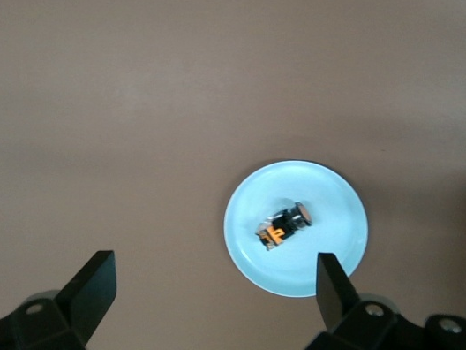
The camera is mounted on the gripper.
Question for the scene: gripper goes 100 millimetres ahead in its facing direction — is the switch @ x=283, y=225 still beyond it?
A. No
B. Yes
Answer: B
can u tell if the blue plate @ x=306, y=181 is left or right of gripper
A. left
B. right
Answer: B
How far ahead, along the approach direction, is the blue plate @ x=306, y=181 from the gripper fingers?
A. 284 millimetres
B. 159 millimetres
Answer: A
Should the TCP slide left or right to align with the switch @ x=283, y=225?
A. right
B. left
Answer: A
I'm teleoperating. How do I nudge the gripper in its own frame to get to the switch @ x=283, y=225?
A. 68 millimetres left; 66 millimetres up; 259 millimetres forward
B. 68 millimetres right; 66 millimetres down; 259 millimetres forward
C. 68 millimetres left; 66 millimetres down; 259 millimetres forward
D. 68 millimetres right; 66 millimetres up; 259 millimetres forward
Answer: B
